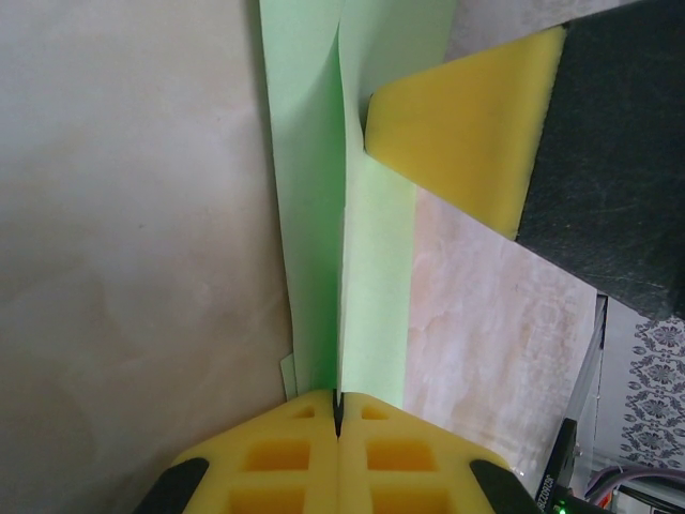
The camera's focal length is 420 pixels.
What's the z-distance of point x=642, y=90 from the camera, in centimeters? Roughly is fine.
6 cm
Tell me if the paper at x=374, y=278 is beyond 20 cm from the camera. (Y/N)
N
Seen from the camera, which is farther off, point x=236, y=268 or point x=42, y=36?
Point x=236, y=268
From this vantage point, how far off is point x=123, y=298, in centimeters? Roughly is fine.
6 cm
Point x=434, y=47 or point x=351, y=191, which one's closer?
Point x=351, y=191
